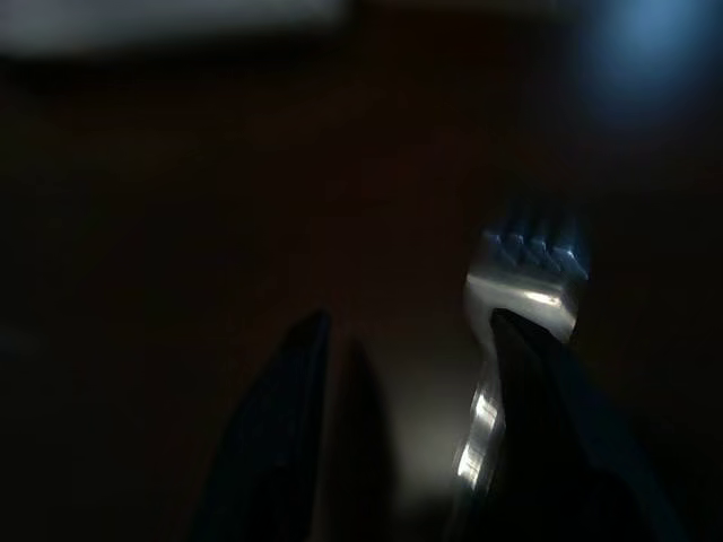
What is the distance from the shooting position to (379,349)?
122 millimetres

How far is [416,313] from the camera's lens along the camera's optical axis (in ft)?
0.41

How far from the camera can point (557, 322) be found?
11.2cm

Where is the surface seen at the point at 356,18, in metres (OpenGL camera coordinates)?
(-0.002, 0.103, -0.190)

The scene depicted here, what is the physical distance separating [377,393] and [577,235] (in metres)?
0.07

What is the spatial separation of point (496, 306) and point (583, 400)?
0.04m

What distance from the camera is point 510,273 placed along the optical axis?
4.62 inches

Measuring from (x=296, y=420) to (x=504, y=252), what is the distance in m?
0.07

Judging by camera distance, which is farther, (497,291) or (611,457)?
(497,291)

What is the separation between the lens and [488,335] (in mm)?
116

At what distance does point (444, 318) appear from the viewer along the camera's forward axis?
0.12 meters

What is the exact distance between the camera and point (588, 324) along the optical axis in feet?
0.36

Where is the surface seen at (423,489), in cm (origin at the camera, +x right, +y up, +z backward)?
(1.5, -5.2, -10.7)

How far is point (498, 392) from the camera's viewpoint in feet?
0.36

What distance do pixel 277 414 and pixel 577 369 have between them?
0.05 meters

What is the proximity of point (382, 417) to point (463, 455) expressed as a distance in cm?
2.2

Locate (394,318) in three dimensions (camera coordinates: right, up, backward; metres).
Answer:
(0.009, -0.014, -0.125)

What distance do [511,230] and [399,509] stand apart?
0.246ft

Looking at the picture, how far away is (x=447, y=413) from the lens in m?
0.11

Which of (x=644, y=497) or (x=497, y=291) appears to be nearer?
(x=644, y=497)

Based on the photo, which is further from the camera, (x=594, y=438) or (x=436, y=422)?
(x=436, y=422)
